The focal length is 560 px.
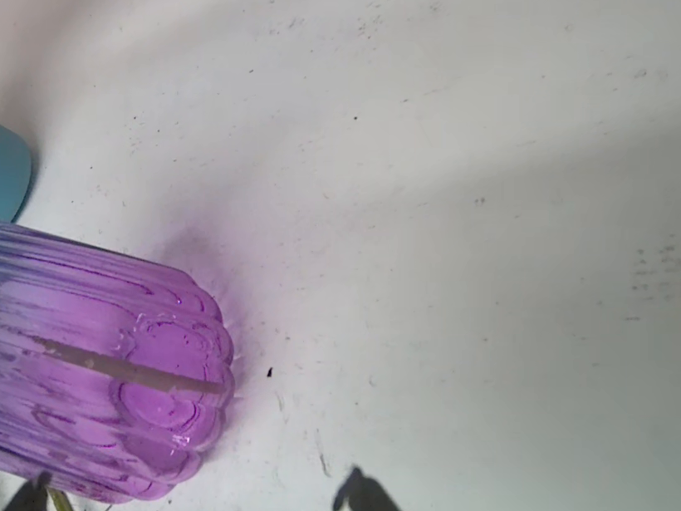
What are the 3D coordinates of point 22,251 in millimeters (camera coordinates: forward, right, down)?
(178, -111, 0)

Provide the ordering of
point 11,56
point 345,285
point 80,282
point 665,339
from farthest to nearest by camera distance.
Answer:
1. point 11,56
2. point 345,285
3. point 665,339
4. point 80,282

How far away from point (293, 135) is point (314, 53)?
1.97 inches

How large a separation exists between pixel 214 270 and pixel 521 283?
147 millimetres

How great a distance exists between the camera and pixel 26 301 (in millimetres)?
174

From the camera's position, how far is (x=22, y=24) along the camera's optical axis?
497 millimetres

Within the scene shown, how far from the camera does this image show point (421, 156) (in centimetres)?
27.6

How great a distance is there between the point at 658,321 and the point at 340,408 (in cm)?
11.7

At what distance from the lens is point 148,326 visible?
22.0 cm

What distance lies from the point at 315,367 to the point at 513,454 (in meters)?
0.082

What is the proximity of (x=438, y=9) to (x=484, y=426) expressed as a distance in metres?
0.188

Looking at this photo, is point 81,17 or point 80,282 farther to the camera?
point 81,17

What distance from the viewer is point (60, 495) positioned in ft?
0.954

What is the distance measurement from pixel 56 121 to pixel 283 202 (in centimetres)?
24.4

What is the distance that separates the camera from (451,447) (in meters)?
0.236

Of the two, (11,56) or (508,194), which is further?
(11,56)

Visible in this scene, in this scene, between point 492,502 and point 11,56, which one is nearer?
point 492,502

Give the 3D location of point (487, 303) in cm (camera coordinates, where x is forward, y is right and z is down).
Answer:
(24.6, 5.4, 1.6)

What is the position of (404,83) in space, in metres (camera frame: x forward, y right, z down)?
(0.293, 0.030, -0.082)

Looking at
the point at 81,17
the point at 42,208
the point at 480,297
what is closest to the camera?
the point at 480,297

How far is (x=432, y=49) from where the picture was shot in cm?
29.3

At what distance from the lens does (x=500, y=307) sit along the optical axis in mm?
244

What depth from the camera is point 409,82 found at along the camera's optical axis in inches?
11.47
